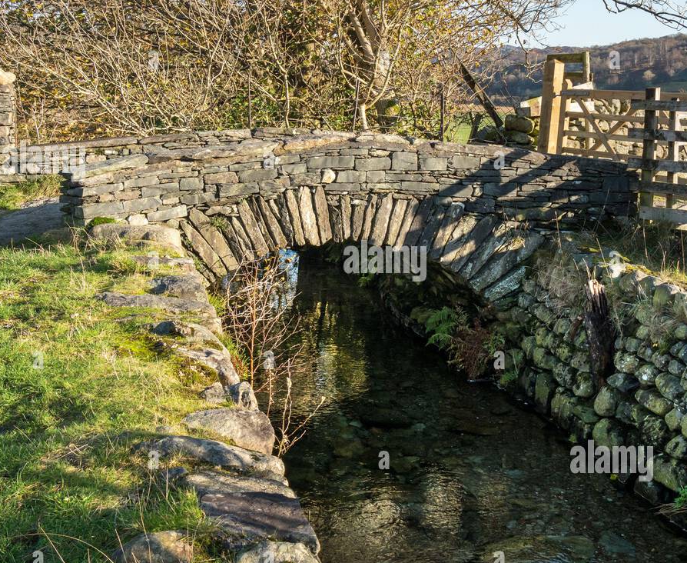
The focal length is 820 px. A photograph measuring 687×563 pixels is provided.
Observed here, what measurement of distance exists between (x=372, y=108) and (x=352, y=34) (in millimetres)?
1281

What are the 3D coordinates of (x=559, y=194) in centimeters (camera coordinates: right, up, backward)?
(296, 120, -1107)

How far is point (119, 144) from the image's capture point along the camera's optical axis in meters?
10.2

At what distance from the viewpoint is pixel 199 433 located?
507 centimetres

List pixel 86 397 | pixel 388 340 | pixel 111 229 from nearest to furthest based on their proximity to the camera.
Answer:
1. pixel 86 397
2. pixel 111 229
3. pixel 388 340

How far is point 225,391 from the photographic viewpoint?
5818mm

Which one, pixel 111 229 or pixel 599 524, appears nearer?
pixel 599 524

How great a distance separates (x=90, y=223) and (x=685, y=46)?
40937mm

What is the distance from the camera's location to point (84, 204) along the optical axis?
9375 mm

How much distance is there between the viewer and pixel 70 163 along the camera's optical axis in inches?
388

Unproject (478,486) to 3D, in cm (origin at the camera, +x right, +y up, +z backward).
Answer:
(136, -206, -811)

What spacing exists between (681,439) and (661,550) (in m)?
1.19

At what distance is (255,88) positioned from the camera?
13.7 m

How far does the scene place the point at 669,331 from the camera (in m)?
8.21

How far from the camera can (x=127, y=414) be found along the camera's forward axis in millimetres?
5150

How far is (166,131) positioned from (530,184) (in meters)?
5.83

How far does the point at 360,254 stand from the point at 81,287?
472 centimetres

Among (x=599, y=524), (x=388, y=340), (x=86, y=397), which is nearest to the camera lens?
(x=86, y=397)

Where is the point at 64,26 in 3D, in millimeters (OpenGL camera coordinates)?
(-4869, 4448, -14607)

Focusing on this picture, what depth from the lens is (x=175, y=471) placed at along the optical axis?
14.7 feet

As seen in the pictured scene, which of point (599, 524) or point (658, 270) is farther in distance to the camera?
point (658, 270)

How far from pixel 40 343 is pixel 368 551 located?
124 inches

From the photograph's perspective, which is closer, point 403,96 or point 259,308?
point 259,308
